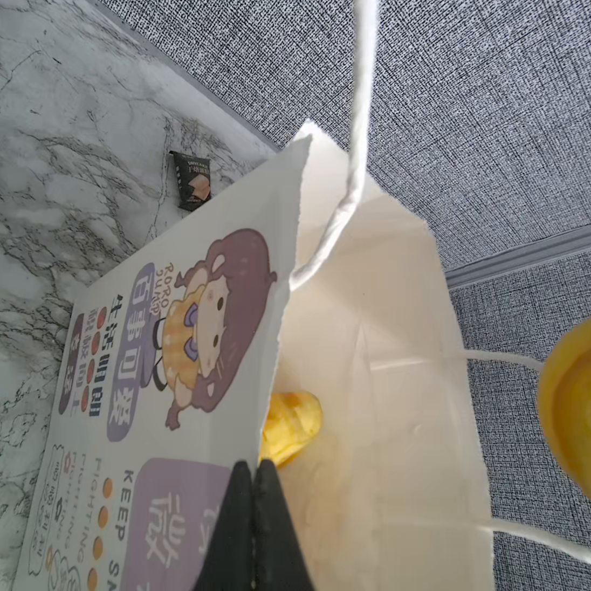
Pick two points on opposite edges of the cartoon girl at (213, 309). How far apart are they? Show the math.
True size ≈ 6.7 cm
Opposite edges: (173, 398), (250, 229)
Size in pixels = √((250 - 173)² + (398 - 229)²) = 186 px
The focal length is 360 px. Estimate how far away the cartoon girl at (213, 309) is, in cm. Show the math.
Distance = focal length × true size / size in pixels = 360 × 6.7 / 186 = 13.0 cm
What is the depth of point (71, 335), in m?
0.296
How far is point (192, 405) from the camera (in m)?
0.128
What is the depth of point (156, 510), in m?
0.129
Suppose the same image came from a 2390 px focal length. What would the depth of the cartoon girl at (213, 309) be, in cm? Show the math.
Distance = focal length × true size / size in pixels = 2390 × 6.7 / 186 = 86.1 cm
